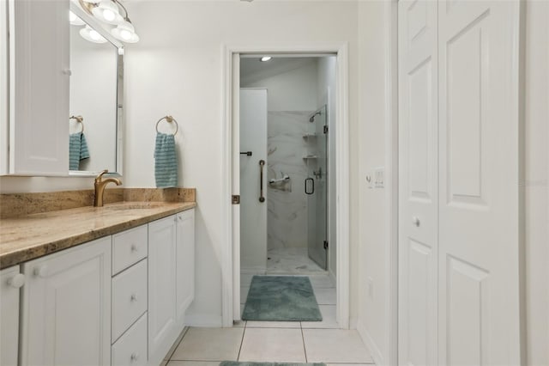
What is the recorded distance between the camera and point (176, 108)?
2.12 meters

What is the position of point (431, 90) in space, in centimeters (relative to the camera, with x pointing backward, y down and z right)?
(-111, -38, 64)

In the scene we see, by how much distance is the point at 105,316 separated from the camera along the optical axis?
1000mm

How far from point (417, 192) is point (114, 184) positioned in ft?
6.69

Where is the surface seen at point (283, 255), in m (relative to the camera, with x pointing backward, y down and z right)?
(-3.97, 1.06, 0.13)

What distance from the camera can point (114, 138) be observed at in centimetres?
206

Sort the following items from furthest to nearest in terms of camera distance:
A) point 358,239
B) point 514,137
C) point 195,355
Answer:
point 358,239
point 195,355
point 514,137

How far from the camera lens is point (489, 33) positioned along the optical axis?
31.6 inches

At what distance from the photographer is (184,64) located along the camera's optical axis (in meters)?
2.11

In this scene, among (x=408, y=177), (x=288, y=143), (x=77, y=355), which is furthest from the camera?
(x=288, y=143)

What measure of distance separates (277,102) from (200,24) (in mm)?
2205

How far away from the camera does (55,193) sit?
1.54 m

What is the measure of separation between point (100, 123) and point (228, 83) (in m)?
0.94

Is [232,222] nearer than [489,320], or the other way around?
[489,320]

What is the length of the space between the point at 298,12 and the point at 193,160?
1388 mm

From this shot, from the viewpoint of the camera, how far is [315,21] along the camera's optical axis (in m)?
2.07

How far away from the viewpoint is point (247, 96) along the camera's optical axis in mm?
3340

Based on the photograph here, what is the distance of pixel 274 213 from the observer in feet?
14.1

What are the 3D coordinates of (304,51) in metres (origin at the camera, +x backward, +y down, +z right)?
(-2.06, -1.00, 0.23)

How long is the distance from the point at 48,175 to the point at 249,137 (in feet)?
7.64

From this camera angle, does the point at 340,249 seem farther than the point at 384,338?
Yes

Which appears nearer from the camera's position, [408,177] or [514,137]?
[514,137]

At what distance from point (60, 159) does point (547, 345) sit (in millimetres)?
1839
